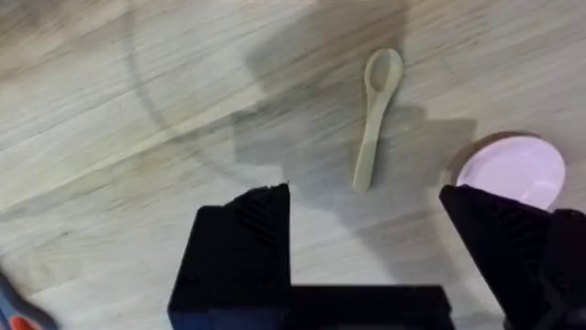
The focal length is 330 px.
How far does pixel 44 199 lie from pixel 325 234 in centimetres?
25.4

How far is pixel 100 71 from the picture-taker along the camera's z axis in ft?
0.81

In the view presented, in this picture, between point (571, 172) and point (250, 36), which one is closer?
point (250, 36)

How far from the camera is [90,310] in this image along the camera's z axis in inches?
14.01

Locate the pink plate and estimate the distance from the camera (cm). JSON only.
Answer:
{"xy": [510, 170], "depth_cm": 25.9}

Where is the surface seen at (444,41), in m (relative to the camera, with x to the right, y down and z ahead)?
(0.106, -0.087, 0.229)

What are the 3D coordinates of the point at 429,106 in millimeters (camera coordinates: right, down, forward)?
(104, -46, 248)

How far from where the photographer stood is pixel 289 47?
0.23 m

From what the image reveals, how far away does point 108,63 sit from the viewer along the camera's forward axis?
0.805 ft

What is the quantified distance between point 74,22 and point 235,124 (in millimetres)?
131

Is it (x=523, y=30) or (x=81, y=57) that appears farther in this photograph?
(x=81, y=57)

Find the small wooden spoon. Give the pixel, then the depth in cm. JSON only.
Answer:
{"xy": [375, 115], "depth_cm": 25.2}

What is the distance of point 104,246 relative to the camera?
0.32 metres

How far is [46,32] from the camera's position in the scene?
9.38 inches

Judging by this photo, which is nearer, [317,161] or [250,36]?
[250,36]

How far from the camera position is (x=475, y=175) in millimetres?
261

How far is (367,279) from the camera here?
0.32 meters

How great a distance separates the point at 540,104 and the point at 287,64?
0.614 ft

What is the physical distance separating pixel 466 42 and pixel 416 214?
0.459 ft
